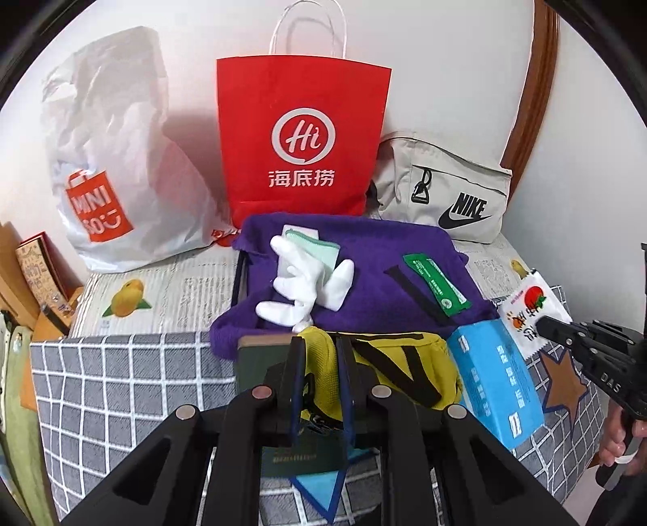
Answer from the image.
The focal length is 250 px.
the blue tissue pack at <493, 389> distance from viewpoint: 19.2 cm
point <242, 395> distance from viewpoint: 7.4 cm
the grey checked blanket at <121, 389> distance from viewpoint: 19.2 cm
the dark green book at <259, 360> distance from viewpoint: 19.2 cm
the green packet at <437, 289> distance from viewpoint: 33.8 cm
